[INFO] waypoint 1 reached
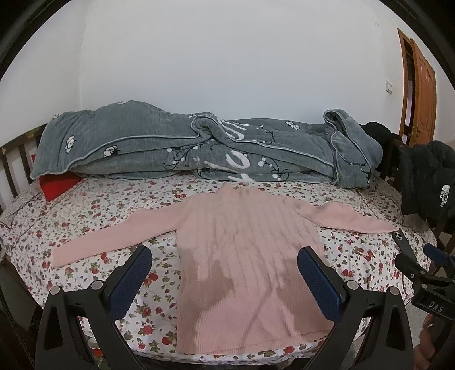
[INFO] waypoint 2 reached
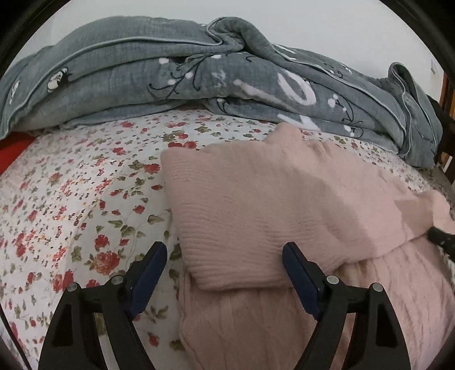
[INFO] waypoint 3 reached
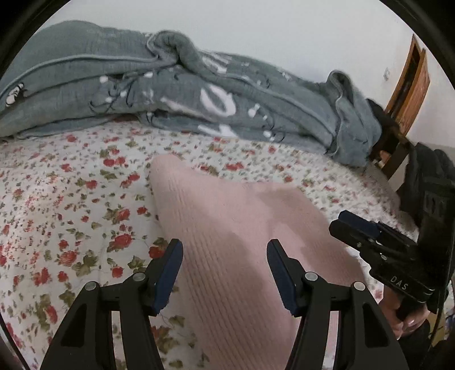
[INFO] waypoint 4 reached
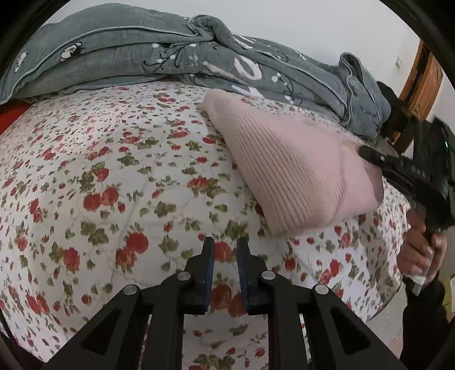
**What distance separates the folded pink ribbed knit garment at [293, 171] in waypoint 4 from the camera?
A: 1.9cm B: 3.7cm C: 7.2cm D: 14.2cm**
D

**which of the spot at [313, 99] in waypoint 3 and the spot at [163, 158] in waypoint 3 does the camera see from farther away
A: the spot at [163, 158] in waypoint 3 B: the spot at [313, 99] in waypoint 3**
B

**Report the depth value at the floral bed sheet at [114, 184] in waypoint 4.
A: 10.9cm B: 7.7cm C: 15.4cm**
C

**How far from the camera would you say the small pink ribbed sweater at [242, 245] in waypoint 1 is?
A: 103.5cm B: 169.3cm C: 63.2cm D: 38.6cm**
D

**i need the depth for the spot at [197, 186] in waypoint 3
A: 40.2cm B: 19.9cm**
B

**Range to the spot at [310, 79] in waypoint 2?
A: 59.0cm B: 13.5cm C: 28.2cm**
C

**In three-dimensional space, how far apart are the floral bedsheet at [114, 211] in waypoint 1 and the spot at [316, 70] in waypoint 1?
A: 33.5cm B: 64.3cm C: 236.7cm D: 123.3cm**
D

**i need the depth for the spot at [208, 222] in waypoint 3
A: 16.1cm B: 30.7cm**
A

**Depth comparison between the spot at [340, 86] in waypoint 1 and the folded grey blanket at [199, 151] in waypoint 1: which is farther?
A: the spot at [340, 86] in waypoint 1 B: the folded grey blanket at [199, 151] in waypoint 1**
A

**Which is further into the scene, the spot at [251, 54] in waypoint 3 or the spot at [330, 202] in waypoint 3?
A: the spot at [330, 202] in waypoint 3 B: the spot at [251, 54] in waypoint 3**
B

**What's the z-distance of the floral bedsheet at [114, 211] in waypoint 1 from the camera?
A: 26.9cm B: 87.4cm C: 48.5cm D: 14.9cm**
C

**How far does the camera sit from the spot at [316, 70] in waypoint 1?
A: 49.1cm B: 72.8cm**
B

